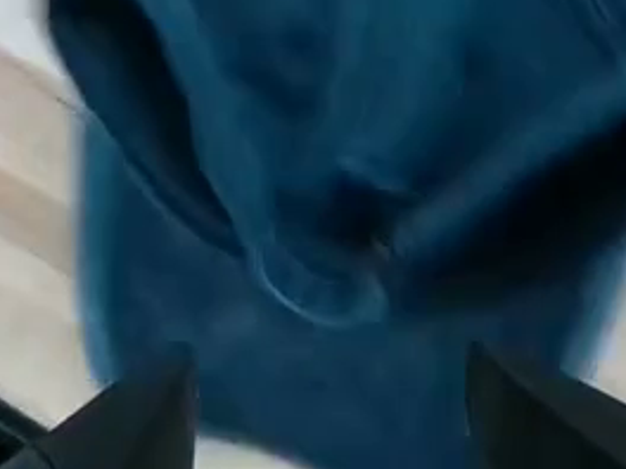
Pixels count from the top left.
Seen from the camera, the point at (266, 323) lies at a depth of 26.6 centimetres.
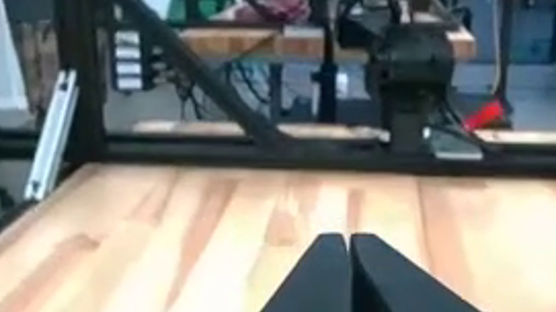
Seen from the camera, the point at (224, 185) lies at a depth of 70.8 centimetres.
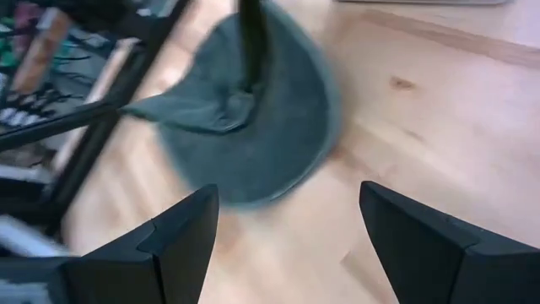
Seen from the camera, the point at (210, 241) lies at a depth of 9.4 centimetres.
